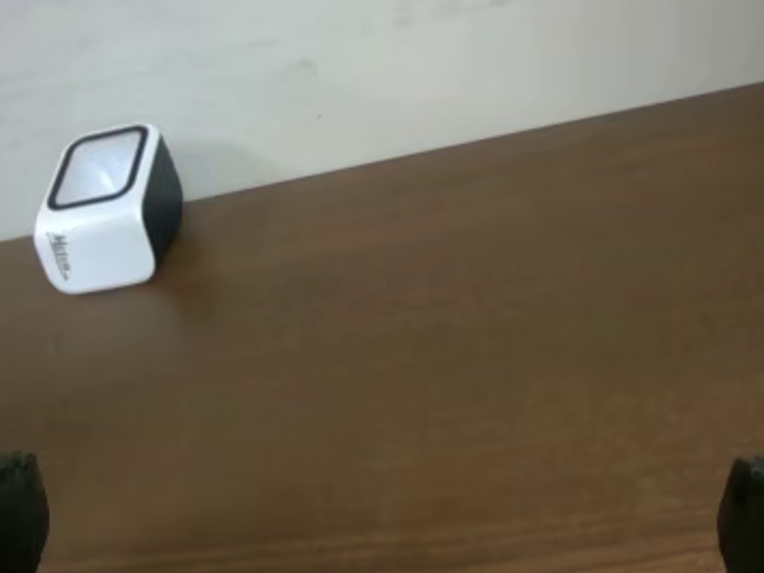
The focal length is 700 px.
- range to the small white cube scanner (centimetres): 51.0
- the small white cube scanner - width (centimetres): 11.5
